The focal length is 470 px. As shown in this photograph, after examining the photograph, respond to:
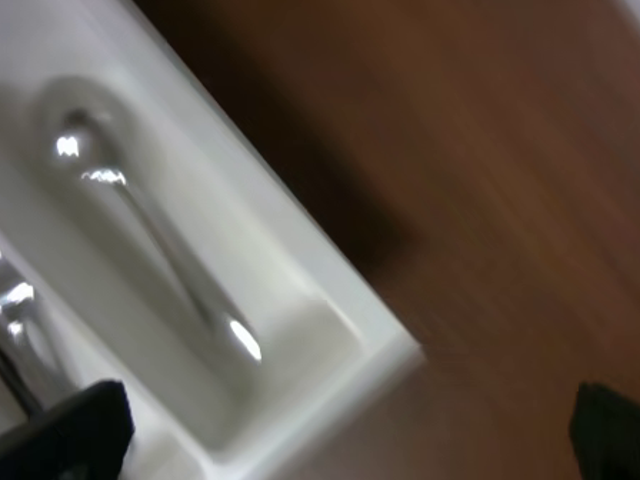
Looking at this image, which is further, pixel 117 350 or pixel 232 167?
pixel 117 350

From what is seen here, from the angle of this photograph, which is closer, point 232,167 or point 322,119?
point 232,167

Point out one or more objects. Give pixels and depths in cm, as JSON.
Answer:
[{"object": "spoon", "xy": [150, 245], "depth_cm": 27.2}]

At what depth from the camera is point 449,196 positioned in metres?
0.275

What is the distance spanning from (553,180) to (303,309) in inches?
6.75

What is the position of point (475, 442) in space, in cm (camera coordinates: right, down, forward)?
(9.6, 12.5, 28.2)

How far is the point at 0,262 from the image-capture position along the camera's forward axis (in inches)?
10.56

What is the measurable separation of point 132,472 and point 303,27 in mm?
279

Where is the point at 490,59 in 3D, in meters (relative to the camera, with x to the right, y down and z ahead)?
(0.103, -0.109, 0.272)

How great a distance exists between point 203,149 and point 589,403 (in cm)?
18.6

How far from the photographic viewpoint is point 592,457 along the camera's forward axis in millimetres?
85

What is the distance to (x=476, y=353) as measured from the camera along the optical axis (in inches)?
11.03

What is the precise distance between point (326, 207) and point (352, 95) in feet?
0.223

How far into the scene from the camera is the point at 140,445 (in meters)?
0.279

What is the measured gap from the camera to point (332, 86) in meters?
0.270

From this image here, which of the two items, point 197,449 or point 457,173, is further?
point 457,173

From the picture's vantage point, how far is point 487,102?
0.273 m

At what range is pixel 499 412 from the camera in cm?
28.2
